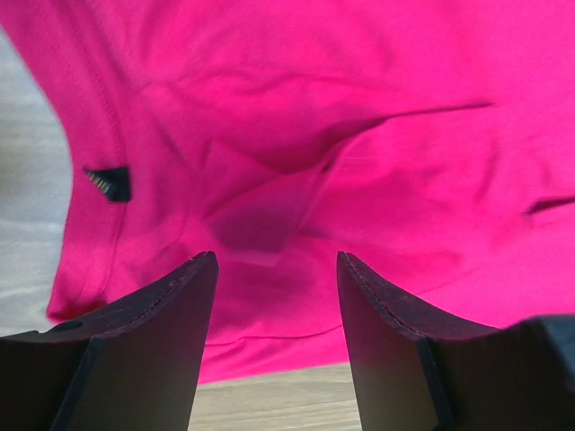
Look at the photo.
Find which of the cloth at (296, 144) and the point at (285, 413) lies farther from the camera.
The point at (285, 413).
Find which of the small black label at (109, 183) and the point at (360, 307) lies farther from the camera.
The small black label at (109, 183).
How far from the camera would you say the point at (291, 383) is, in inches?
9.3 inches.
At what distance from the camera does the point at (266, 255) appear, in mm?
179 millimeters.
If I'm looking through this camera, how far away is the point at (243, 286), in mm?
185 millimeters.
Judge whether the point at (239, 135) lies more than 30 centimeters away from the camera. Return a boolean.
False
